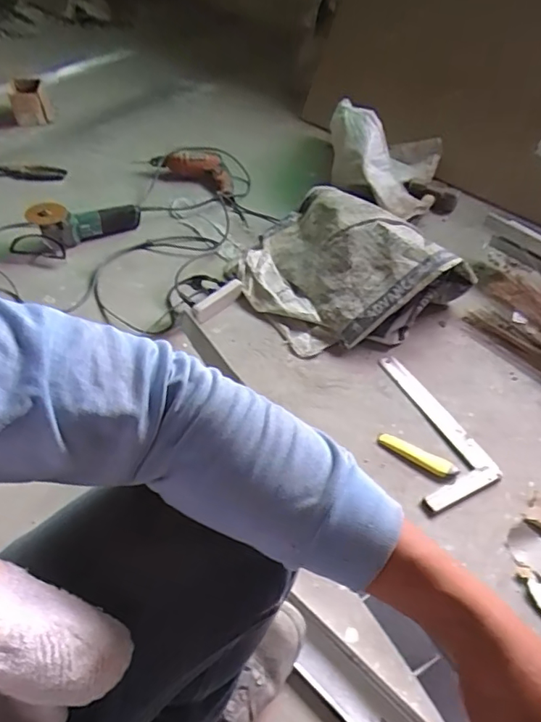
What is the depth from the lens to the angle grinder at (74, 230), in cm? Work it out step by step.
Opposite edges: (25, 220), (139, 224)
Physical span across the view ≈ 29.6 cm
Span in the image = √((139 - 25)² + (224 - 220)²) = 114 px
Focal length ≈ 510 px
Depth = focal length · physical span / span in the image = 510 · 29.6 / 114 = 132.4 cm
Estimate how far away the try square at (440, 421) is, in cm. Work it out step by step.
Opposite edges: (388, 356), (468, 499)
Physical span across the view ≈ 32.3 cm
Span in the image = √((468 - 388)² + (499 - 356)²) = 164 px
Depth = focal length · physical span / span in the image = 510 · 32.3 / 164 = 100.4 cm
